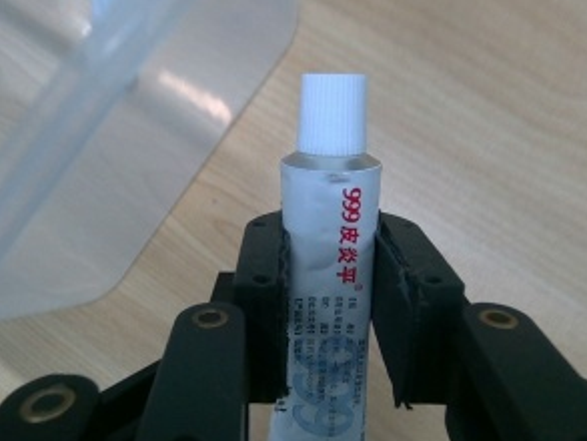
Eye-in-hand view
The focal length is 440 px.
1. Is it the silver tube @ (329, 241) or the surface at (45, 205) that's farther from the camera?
surface at (45, 205)
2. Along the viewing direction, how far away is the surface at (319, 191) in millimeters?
89
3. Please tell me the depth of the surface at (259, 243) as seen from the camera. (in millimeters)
91
